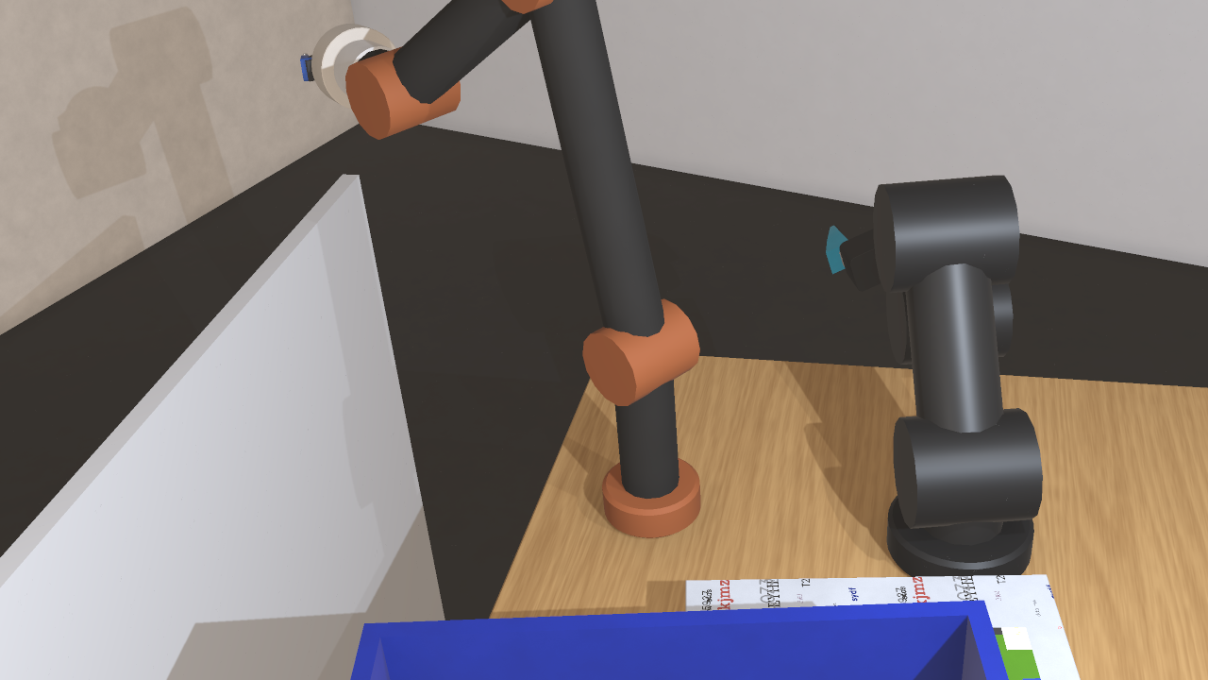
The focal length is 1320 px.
Of point (949, 168) and point (950, 415), the one sitting further away is point (949, 168).
The segment joining point (950, 415) and point (1198, 13) has a length of 208 centimetres.
As far as I can tell, point (1198, 13) is 280 centimetres from the camera.
The distance from the camera to point (473, 664) is 86 centimetres.
The estimated depth of point (496, 5) from the camera is 107 centimetres.
The camera is separated from point (847, 470) by 131 centimetres.
The camera is separated from point (940, 679) by 86 centimetres.
The actual distance between point (473, 664) and point (847, 470) is close to 56 centimetres.
